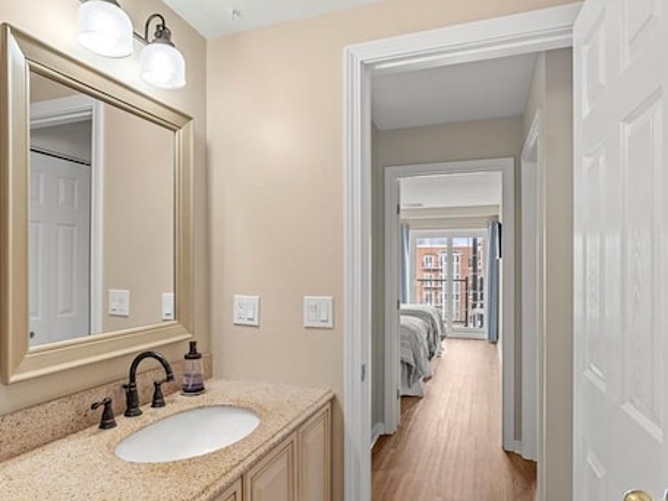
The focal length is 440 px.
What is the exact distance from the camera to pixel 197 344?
5.84ft

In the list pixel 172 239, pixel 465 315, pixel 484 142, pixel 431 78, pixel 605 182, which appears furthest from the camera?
pixel 465 315

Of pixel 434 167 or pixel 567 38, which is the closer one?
pixel 567 38

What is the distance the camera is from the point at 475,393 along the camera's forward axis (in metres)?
4.70

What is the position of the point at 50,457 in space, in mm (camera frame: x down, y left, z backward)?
(511, 697, -1046)

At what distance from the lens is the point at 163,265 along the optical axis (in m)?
1.64

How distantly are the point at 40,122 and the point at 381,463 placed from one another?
2768mm

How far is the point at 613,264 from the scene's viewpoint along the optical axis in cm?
106

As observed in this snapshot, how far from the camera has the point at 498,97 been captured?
9.58 ft

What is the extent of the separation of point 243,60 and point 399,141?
74.9 inches

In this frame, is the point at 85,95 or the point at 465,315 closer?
the point at 85,95

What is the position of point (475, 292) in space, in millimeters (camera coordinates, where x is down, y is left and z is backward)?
(824, -2711, -8507)

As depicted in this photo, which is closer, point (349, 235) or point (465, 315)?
point (349, 235)

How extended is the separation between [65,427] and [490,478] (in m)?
2.55

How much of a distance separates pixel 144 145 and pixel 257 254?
0.57m

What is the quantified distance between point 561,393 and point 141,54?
7.24ft

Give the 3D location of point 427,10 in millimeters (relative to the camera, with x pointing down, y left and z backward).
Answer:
(-853, -332, -1640)

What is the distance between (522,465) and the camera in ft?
9.73

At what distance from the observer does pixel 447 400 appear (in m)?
4.45

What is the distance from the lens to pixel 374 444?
129 inches

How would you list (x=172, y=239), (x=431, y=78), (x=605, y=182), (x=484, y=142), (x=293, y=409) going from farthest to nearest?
(x=484, y=142) → (x=431, y=78) → (x=172, y=239) → (x=293, y=409) → (x=605, y=182)

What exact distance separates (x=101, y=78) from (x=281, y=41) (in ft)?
2.42

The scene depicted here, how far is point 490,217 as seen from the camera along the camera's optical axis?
7938mm
